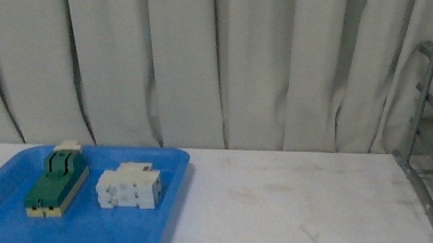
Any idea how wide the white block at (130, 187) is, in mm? I'd put it at 85 mm.
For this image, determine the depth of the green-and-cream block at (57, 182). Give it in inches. 25.2 in.
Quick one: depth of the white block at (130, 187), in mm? Approximately 614 mm.
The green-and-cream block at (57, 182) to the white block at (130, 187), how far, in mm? The distance is about 115 mm.
